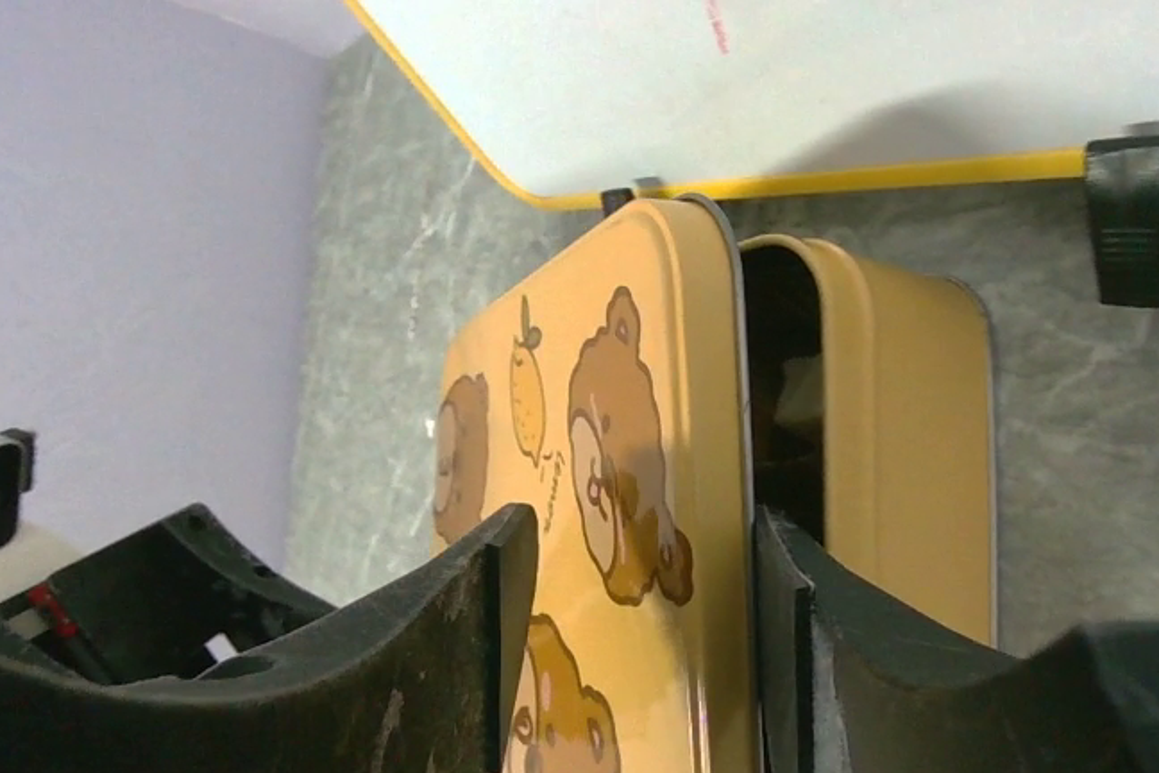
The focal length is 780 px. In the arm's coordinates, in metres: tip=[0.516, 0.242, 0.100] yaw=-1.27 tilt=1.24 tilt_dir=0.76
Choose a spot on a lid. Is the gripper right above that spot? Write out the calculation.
Lid: pixel (616, 466)
Spot straight below the gripper: (642, 523)
Offset right in the picture ≈ -0.003 m
Offset up in the picture ≈ 0.010 m
Picture right, in the arm's axes = (cos(yaw), sin(yaw)) = (cos(-1.27), sin(-1.27)) = (0.296, -0.955)
Picture up, in the arm's axes = (-sin(yaw), cos(yaw)) = (0.955, 0.296)
Move = offset right × picture right + offset up × picture up = -0.003 × (0.296, -0.955) + 0.010 × (0.955, 0.296) = (0.009, 0.006) m
Goal = tip + move = (0.516, 0.242) + (0.009, 0.006) = (0.525, 0.248) m
Length of the move = √(0.009² + 0.006²) = 0.011 m
Lined up (within 0.02 m)? 0.011 < 0.02, so yes
